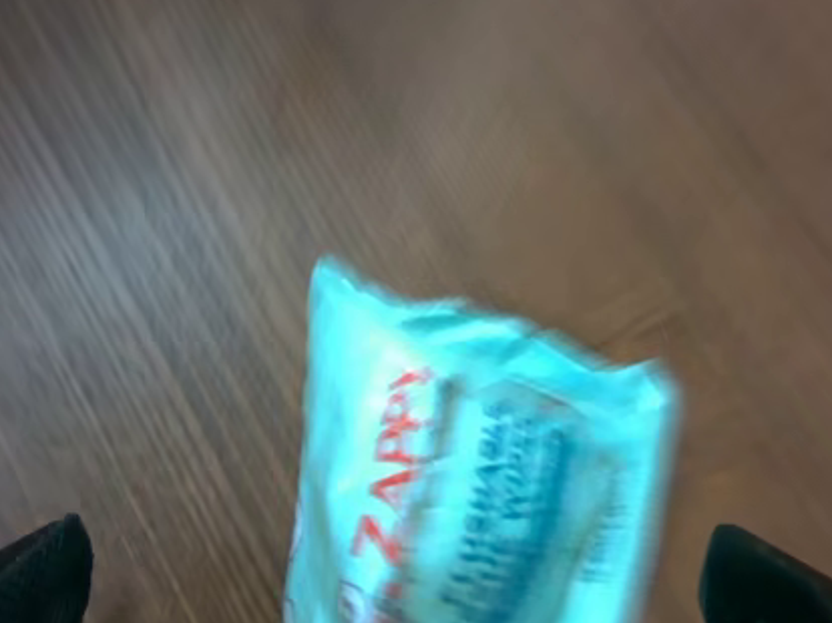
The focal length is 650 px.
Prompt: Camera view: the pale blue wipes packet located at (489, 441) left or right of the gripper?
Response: Right.

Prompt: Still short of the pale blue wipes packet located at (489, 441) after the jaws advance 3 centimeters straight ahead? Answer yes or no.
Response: No.

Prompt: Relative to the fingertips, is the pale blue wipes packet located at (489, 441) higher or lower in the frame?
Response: Higher.

